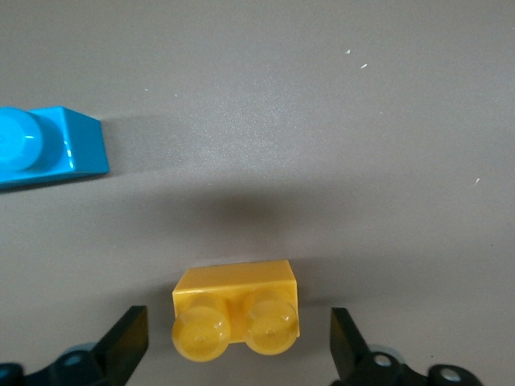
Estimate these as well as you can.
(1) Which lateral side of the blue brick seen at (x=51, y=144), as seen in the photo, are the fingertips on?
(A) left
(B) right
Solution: (B) right
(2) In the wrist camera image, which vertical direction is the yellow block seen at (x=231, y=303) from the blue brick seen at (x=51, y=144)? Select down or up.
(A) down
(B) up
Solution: (A) down
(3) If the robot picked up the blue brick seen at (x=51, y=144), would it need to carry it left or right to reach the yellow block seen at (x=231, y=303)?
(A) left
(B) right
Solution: (B) right
